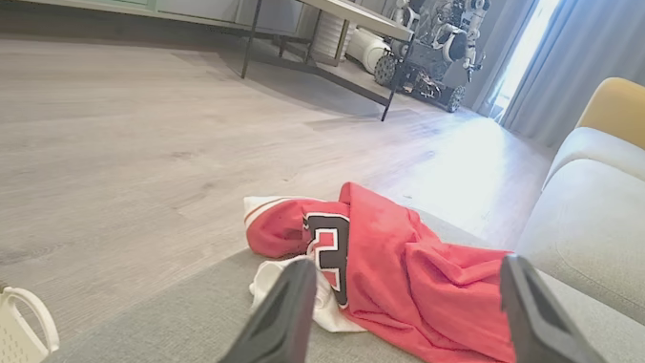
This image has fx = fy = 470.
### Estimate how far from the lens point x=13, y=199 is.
Looks like 100.7 centimeters.

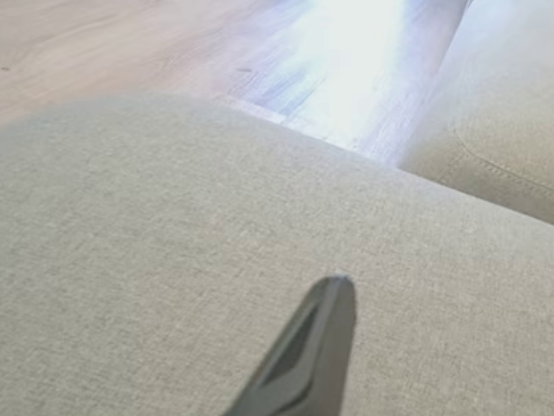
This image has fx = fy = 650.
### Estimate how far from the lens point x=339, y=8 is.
Looks like 212.1 centimeters.

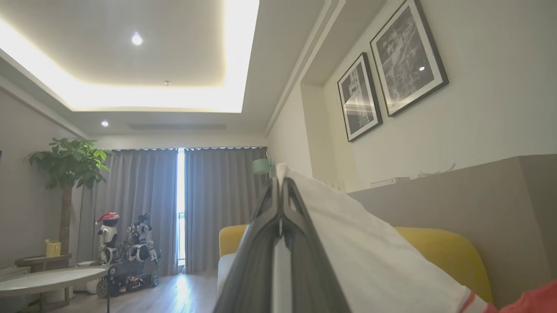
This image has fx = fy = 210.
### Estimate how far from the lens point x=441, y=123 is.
Looks like 109.9 centimeters.

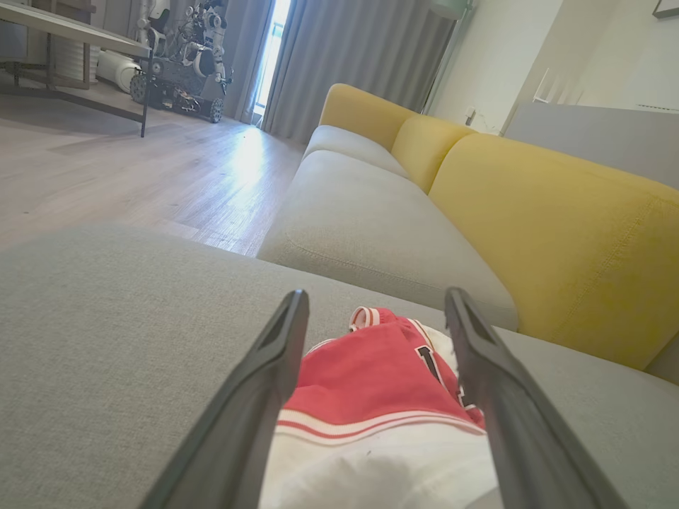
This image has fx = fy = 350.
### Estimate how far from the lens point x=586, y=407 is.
Looks like 36.7 centimeters.

